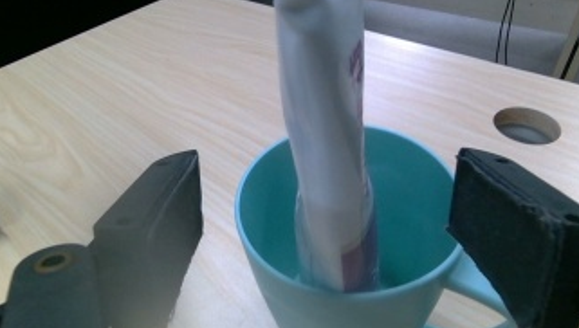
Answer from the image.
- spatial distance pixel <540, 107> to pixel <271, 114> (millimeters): 238
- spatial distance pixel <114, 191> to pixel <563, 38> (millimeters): 1517
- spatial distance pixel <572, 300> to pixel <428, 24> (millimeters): 1827
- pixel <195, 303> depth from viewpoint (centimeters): 23.5
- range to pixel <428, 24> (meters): 1.688
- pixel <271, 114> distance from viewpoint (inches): 14.5
